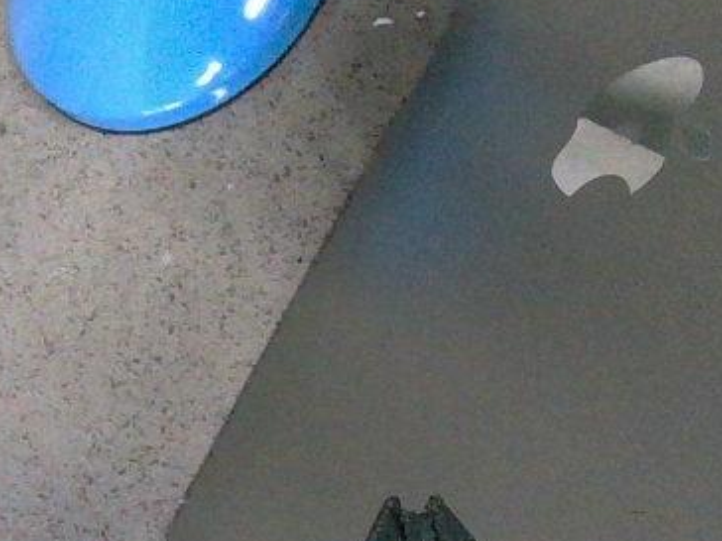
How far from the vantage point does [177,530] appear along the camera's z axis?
23.1cm

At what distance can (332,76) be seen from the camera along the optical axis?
10.83 inches

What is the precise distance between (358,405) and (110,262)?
0.11 metres

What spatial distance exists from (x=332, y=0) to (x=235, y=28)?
3.6 centimetres

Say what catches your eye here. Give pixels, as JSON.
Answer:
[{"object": "logo", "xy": [629, 129]}]

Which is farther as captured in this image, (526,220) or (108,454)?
(108,454)

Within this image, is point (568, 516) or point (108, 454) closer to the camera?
point (568, 516)

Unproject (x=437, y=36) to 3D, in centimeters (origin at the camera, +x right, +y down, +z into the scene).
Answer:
(2.4, -7.5, 26.7)

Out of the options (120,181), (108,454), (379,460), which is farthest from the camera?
(120,181)

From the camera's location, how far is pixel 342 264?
0.802 ft

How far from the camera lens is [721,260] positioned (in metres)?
0.20

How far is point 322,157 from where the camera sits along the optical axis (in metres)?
0.27

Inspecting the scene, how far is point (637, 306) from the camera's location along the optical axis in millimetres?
203

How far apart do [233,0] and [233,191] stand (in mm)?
63

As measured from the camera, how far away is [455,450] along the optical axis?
21.0cm

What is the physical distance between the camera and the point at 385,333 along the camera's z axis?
231mm

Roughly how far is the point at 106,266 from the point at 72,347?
0.03m

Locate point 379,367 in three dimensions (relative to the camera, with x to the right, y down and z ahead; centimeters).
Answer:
(0.5, 2.8, 22.9)
